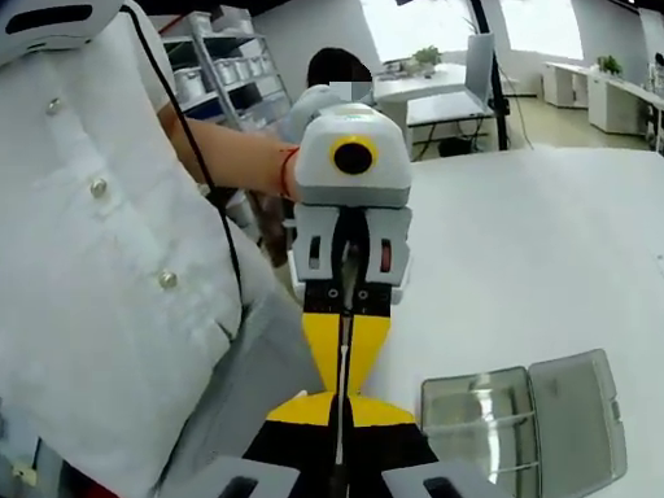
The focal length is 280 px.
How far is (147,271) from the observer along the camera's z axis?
0.163 metres

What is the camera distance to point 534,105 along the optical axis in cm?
300.4

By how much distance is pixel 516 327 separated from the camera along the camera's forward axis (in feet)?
0.940

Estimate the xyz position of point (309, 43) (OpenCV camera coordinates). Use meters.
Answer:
(-0.382, -3.266, 3.435)

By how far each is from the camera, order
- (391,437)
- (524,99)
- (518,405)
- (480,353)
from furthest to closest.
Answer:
(524,99), (480,353), (518,405), (391,437)

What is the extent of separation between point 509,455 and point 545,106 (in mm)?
4844

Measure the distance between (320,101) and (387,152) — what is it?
0.060 m

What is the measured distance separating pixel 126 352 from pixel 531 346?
0.408m

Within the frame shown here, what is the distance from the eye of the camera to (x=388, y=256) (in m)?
0.170

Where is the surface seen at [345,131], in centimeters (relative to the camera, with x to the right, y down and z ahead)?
(0.7, -6.6, 14.5)

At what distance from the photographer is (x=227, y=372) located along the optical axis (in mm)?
228

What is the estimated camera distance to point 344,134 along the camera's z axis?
0.476 ft

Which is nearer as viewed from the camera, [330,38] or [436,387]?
[436,387]

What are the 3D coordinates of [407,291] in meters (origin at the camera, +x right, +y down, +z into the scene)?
(0.115, 0.063, 0.401)

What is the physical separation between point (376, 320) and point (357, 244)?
6.6 centimetres

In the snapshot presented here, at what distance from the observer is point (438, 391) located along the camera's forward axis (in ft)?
0.877

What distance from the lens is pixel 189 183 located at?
0.228m

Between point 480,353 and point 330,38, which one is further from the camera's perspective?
point 330,38

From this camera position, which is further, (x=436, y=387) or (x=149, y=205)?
(x=436, y=387)

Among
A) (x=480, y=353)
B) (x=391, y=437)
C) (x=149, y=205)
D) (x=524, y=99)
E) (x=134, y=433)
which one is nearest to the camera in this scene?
(x=391, y=437)

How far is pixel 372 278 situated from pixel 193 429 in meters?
0.203

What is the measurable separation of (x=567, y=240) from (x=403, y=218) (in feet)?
1.295

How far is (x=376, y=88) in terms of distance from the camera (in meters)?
2.208
